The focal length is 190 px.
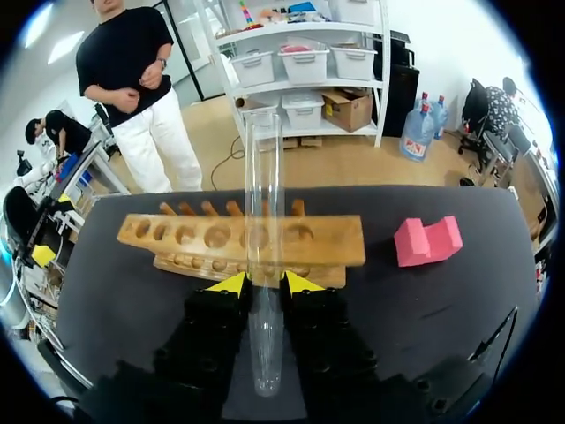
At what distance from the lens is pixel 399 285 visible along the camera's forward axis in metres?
0.154

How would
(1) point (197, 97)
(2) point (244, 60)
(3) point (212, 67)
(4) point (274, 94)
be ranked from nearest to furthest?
(2) point (244, 60), (4) point (274, 94), (3) point (212, 67), (1) point (197, 97)

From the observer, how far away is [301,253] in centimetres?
11.6

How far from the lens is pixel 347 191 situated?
0.789 ft

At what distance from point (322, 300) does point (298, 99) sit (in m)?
1.441

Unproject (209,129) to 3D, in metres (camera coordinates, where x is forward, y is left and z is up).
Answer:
(2.094, 0.763, 0.947)

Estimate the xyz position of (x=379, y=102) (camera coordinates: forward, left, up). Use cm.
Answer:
(114.7, -86.6, 82.5)

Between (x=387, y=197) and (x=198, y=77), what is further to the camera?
(x=198, y=77)

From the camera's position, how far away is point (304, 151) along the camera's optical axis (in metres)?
1.458

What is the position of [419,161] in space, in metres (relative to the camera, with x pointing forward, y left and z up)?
(1.156, -1.234, 0.370)

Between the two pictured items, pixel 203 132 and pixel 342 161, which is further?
pixel 203 132

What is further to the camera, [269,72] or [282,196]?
[269,72]

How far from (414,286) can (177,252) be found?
24.2 cm

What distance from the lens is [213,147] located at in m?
1.826

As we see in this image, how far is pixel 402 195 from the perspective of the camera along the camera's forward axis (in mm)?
218

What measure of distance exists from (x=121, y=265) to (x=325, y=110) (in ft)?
5.075

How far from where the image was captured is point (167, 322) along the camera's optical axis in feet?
0.563

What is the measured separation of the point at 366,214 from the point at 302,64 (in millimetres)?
1051

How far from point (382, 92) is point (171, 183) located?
6.532 ft

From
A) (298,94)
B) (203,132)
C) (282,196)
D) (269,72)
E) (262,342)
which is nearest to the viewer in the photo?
(262,342)

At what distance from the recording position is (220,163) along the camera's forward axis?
162.4 cm

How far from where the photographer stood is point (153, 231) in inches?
5.95

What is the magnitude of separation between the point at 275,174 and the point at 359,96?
4.620 ft
